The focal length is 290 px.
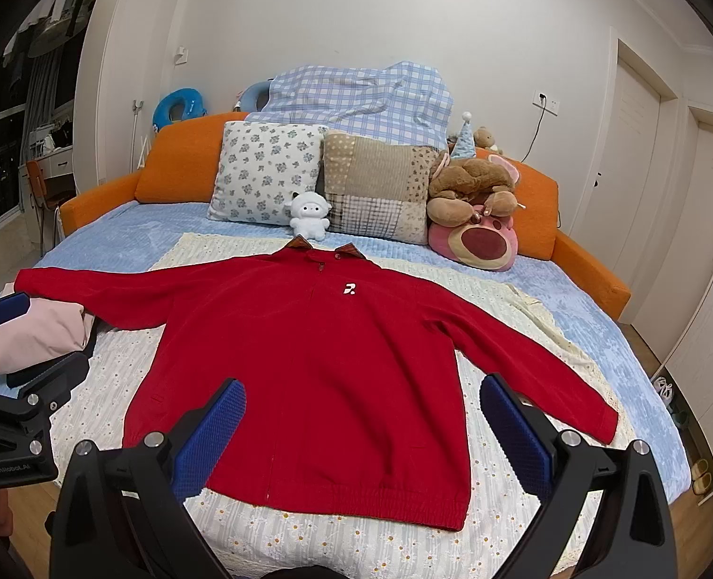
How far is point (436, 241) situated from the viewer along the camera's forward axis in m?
1.01

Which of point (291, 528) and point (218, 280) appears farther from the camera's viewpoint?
point (218, 280)

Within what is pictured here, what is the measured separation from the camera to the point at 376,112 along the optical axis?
103.7 cm

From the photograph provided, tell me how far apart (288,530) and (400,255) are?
833 millimetres

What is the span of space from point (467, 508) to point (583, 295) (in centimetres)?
95.1

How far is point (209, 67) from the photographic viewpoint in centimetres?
107.4

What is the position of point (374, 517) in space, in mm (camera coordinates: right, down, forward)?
(20, 271, 267)

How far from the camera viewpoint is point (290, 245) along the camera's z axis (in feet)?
2.47

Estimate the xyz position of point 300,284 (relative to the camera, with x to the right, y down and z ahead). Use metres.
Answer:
(-0.127, -0.012, 0.655)

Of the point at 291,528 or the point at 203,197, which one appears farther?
the point at 203,197

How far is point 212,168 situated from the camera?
3.366 ft

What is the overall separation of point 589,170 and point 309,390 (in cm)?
185.0

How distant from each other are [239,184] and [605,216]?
205.8 centimetres

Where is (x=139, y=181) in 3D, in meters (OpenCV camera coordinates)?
(-1.033, -0.515, 1.026)

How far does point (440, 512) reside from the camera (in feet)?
0.87

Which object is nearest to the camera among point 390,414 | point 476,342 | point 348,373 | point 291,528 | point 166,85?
point 291,528

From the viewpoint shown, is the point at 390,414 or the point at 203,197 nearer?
the point at 390,414

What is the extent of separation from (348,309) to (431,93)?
1037 mm

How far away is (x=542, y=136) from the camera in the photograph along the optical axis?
3.765ft

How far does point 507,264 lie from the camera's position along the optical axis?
97.2cm

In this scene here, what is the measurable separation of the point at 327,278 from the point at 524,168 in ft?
3.38

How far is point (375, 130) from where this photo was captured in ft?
3.32

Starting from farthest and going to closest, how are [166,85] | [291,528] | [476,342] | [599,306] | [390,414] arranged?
[166,85] → [599,306] → [476,342] → [390,414] → [291,528]
